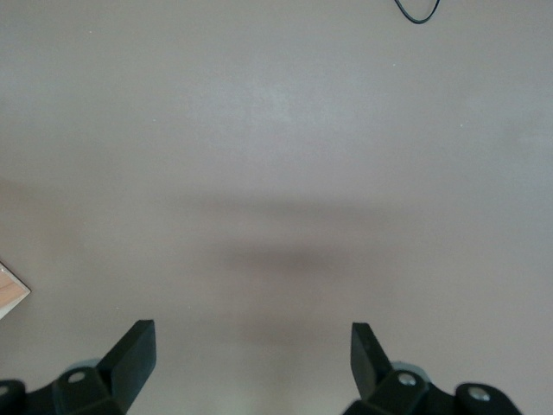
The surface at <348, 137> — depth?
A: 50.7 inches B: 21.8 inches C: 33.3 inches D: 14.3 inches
B: 21.8 inches
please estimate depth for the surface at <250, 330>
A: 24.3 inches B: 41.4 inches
A: 24.3 inches
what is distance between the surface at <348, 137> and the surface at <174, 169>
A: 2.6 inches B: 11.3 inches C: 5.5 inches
B: 11.3 inches
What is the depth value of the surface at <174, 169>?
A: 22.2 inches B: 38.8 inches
A: 22.2 inches
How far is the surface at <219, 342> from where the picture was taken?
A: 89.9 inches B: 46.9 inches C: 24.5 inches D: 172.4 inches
C: 24.5 inches
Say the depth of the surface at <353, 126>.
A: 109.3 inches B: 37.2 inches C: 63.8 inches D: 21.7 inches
D: 21.7 inches
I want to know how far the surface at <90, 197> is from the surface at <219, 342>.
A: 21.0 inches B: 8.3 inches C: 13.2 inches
C: 13.2 inches
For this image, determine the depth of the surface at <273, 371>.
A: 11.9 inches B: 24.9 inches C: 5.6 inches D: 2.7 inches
B: 24.9 inches
